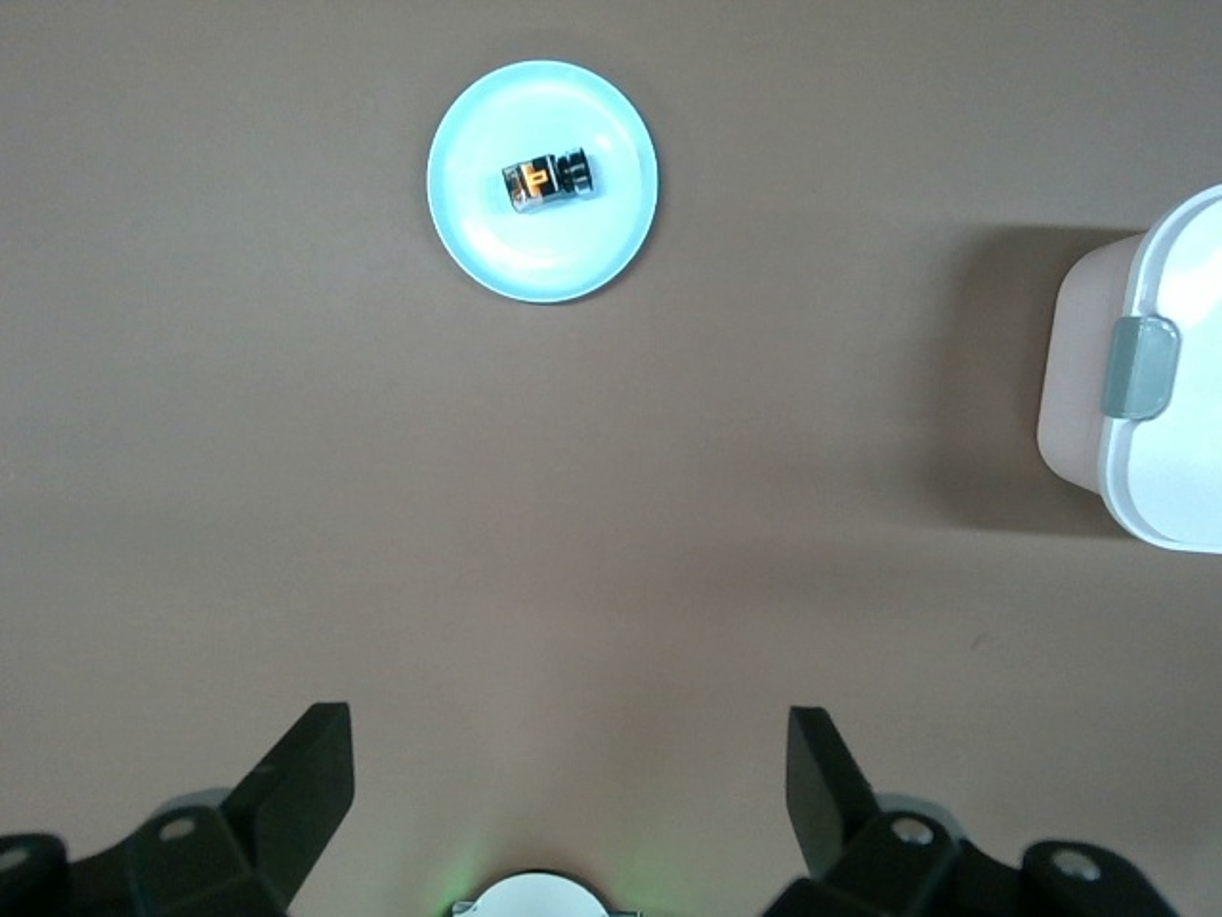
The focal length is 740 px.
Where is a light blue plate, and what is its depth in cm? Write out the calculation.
Position in the image: (531, 109)
Opposite edges: (543, 62), (543, 302)
Span in the image = 302 - 62 = 240 px
True span ≈ 18.8 cm
Distance = focal length * true span / span in the image = 740 * 18.8 / 240 = 58.0 cm
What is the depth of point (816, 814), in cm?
13.0
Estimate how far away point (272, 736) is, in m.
0.699
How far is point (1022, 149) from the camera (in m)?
0.595
